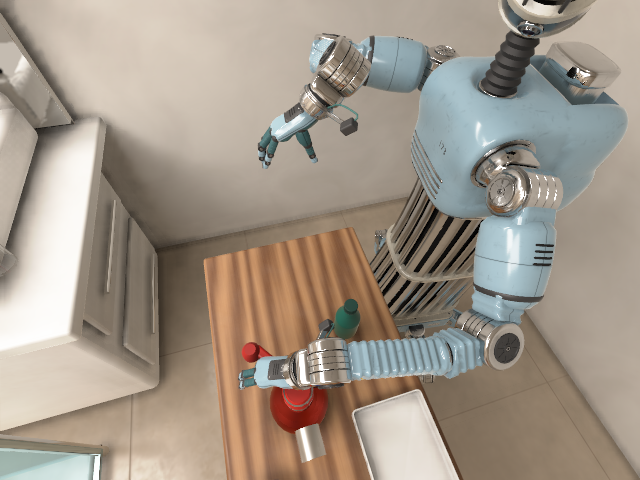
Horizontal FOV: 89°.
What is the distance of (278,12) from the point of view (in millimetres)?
1080

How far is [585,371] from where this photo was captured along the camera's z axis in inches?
56.50

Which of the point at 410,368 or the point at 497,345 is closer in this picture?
the point at 410,368

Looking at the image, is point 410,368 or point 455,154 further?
point 455,154

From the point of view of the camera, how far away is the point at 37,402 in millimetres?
1172

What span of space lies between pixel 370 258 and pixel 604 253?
3.298 feet

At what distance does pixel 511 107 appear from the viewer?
23.74 inches

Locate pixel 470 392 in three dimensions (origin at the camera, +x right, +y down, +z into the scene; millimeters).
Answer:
(675, 684, 1465)

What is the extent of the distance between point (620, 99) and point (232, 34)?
1.314 m

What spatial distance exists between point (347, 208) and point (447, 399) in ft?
3.794

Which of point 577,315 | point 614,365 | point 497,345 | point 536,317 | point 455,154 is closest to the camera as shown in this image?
point 497,345

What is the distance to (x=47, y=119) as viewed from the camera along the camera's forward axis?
1.089 m

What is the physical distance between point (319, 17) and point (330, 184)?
0.838m

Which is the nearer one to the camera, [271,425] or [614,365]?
[271,425]

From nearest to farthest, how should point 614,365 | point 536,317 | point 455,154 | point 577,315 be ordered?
point 455,154
point 614,365
point 577,315
point 536,317

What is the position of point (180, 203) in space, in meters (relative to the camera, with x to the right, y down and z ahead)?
(-0.694, -0.181, 1.624)

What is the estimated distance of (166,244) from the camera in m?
1.838

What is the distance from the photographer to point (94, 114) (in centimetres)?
117.2

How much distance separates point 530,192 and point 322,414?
0.570 metres

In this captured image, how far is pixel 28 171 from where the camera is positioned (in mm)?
1013

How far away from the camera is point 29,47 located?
0.968 metres

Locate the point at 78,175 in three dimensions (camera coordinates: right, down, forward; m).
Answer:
(-0.747, -0.200, 1.011)

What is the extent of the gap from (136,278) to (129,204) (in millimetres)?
400
